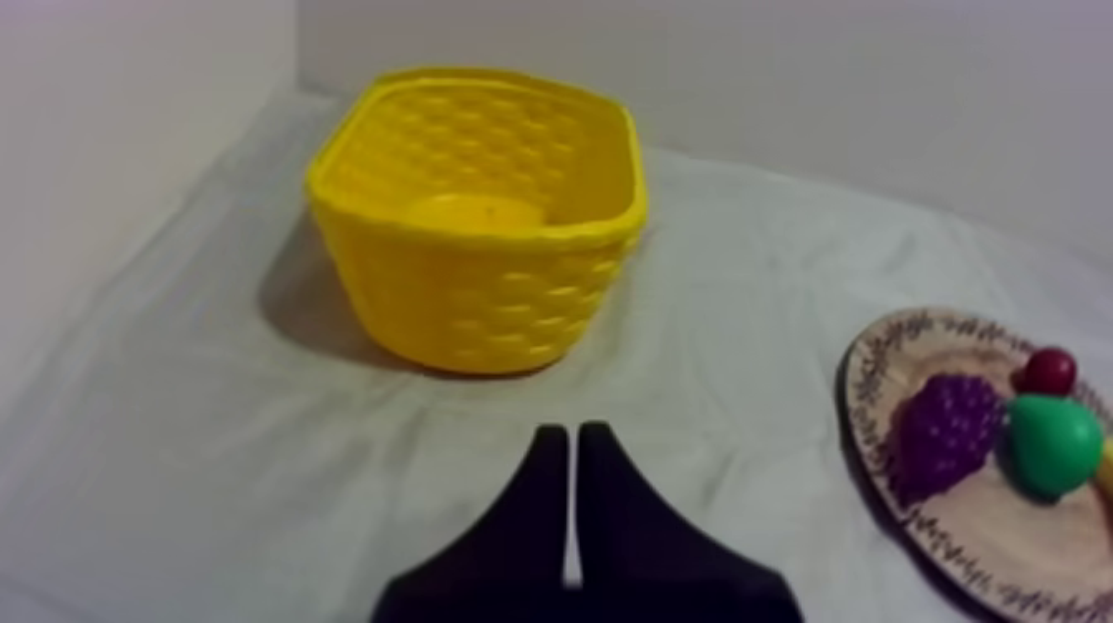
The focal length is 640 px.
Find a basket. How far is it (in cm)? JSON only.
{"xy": [477, 186], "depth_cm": 52.9}
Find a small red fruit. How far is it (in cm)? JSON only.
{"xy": [1049, 376], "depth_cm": 41.1}
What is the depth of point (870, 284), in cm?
53.4
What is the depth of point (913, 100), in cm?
60.7
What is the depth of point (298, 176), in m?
0.54
